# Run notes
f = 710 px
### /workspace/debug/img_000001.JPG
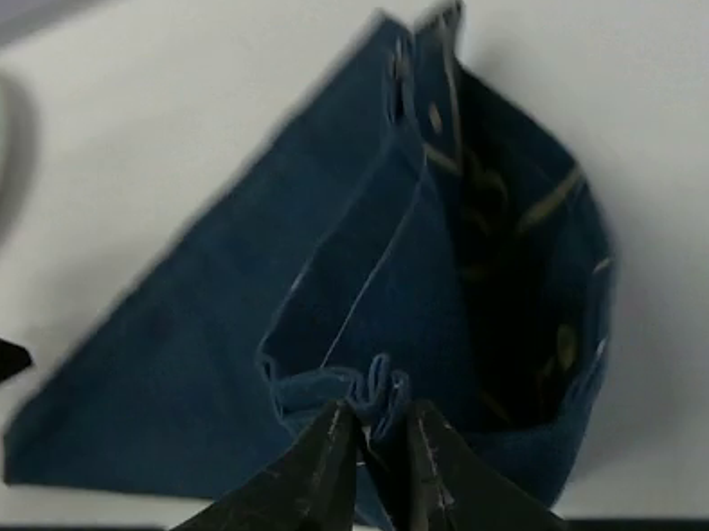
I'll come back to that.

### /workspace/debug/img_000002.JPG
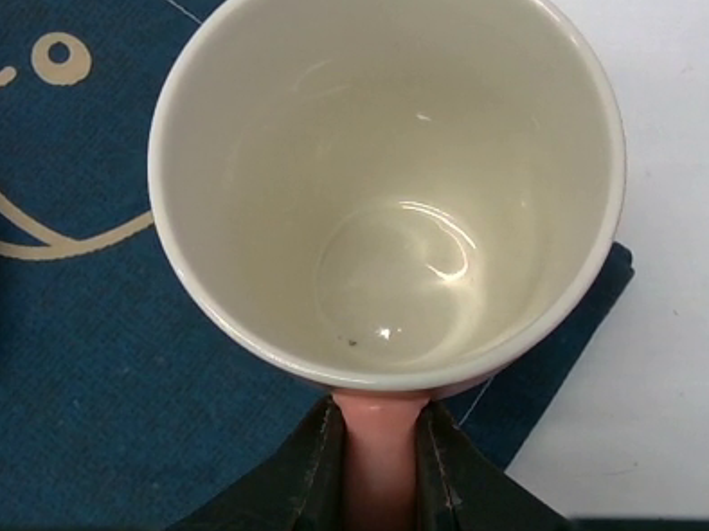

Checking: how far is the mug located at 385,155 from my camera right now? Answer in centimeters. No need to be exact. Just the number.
17
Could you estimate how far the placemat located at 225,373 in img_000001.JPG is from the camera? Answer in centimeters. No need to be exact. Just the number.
39
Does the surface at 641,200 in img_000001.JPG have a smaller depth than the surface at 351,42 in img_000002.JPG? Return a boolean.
False
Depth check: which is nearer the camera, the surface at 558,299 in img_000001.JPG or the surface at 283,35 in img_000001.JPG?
surface at 558,299 in img_000001.JPG
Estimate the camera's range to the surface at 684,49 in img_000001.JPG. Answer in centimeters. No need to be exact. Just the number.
36
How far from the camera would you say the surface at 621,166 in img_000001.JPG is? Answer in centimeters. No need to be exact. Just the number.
35
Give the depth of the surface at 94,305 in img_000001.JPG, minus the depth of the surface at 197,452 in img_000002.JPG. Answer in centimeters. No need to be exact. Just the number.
25
